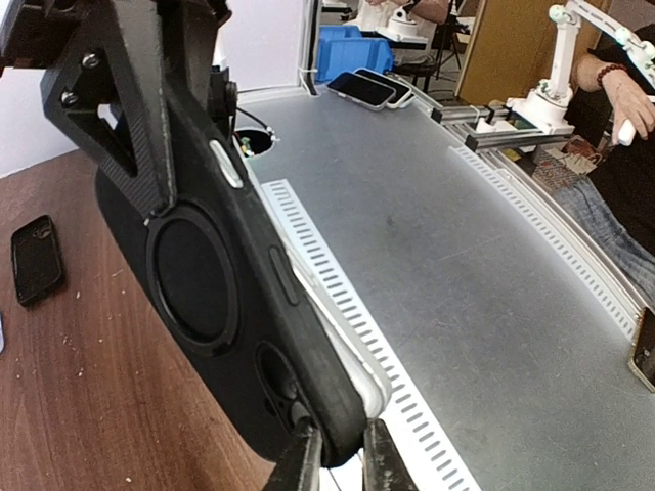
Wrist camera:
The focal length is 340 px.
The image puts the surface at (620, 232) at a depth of 631 millimeters.
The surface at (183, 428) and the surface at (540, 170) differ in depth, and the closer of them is the surface at (183, 428).
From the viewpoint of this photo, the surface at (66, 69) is 88 millimeters away.
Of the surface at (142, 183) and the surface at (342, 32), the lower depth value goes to the surface at (142, 183).
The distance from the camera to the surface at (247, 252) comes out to 95 millimeters.
